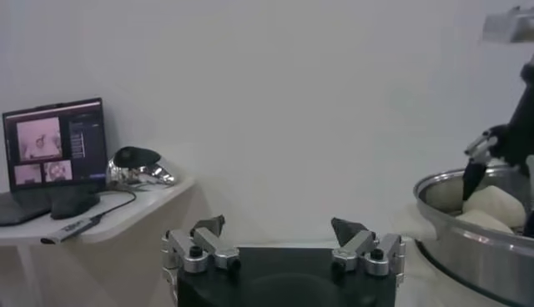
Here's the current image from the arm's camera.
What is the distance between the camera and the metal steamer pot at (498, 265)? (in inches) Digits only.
10.5

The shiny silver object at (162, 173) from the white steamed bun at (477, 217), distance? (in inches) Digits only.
25.9

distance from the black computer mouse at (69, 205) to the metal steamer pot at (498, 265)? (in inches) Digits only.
27.4

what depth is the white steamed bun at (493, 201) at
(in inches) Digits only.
16.2

